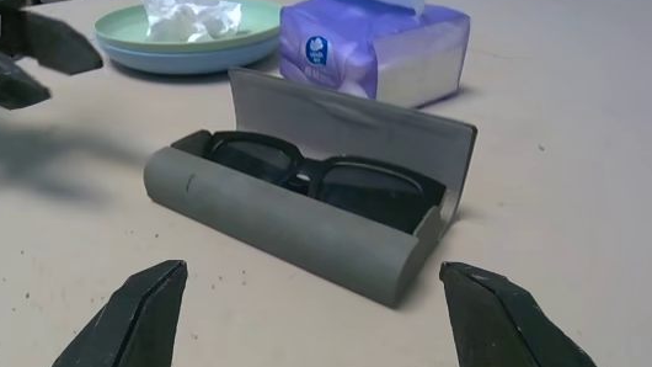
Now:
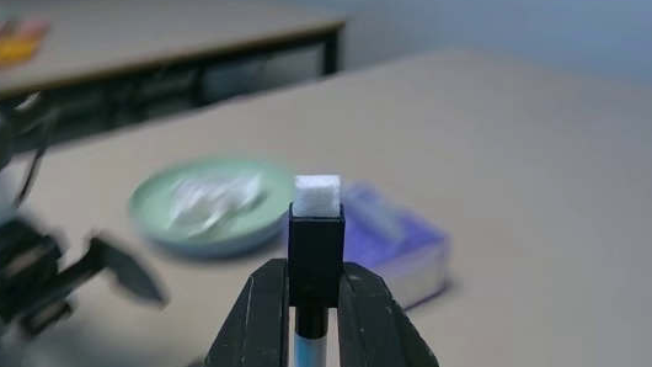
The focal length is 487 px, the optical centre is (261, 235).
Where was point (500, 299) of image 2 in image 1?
[520, 99]
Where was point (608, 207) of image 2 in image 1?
[611, 39]
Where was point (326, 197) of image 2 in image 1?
moved
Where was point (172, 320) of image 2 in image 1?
[158, 122]
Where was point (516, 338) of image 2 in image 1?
[545, 125]
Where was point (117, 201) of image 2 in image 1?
hidden
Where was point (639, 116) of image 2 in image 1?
out of view
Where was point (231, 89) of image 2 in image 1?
hidden
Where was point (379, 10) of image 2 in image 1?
out of view
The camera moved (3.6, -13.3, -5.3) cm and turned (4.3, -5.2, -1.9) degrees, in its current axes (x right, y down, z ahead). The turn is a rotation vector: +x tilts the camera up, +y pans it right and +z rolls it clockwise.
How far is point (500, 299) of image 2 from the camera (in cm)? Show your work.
Same point in image 1: (520, 99)
Lens distortion: small
Corrected for the turn = (520, 99) rotated by (-4.3, 5.2, 1.9) degrees = (578, 141)
Parallax in y = 141 - 299 = -158 px
Pixels from centre = 141 - 235 = -94 px
Depth = (focal length * move down - pixels from centre * move ahead) / parallax = (487 * (-13.3) - (-94) * (-5.3)) / (-158) = (-6477.1 - 498.2) / (-158) = -6975.3 / (-158) = 44.1 cm
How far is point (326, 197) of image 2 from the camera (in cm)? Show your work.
Same point in image 1: it moved, so can't triangulate
Depth by eye: about 11.6 cm
